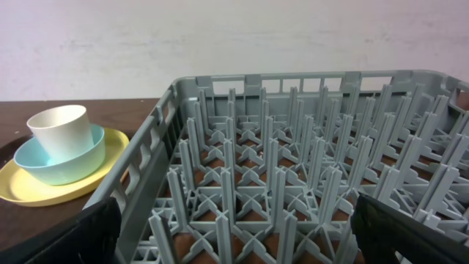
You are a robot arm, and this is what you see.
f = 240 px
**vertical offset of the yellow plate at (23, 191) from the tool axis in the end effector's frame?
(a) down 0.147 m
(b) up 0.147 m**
(a) down 0.147 m

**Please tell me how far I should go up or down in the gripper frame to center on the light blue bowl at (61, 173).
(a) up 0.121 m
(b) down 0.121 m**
(b) down 0.121 m

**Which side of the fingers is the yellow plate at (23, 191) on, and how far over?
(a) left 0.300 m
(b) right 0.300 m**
(a) left 0.300 m

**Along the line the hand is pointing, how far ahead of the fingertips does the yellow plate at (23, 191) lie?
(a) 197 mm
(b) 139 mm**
(a) 197 mm

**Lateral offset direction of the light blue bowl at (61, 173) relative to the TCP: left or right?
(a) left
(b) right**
(a) left

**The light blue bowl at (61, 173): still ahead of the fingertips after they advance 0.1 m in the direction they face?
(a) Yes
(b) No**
(a) Yes

